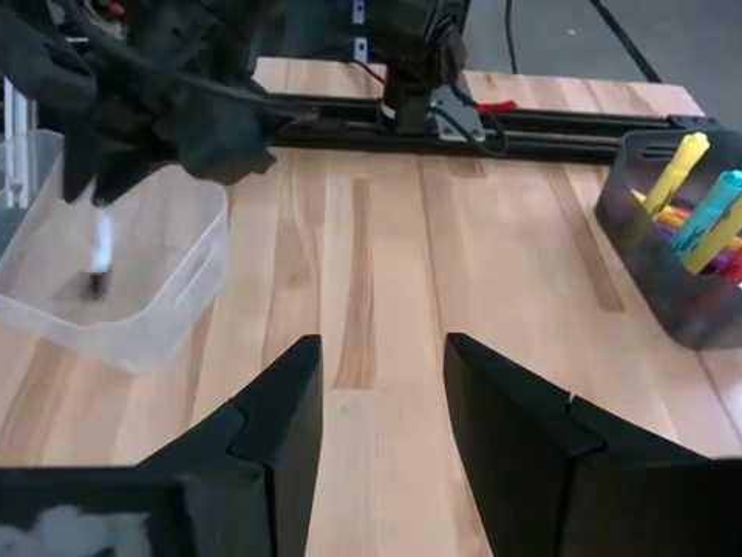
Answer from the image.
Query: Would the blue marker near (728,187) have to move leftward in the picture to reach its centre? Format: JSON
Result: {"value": "yes"}
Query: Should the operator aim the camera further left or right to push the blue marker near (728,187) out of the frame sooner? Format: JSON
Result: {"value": "left"}
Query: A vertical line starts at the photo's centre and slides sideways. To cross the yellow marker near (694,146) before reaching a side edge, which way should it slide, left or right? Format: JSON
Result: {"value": "right"}
